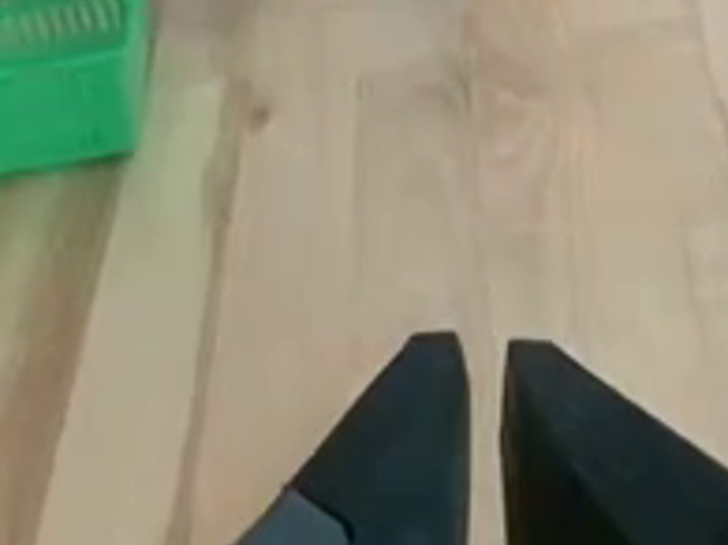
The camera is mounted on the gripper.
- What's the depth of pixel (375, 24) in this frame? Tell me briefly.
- 21.0 in.
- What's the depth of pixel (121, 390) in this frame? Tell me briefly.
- 16.0 in.
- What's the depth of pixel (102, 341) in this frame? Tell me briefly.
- 16.7 in.
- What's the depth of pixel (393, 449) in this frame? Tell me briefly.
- 3.2 in.
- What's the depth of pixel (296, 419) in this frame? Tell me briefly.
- 15.2 in.
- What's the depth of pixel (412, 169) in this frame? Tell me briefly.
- 18.1 in.
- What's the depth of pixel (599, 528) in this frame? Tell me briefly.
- 3.0 in, roughly.
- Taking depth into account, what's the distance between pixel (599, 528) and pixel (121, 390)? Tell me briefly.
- Looks like 13.6 in.
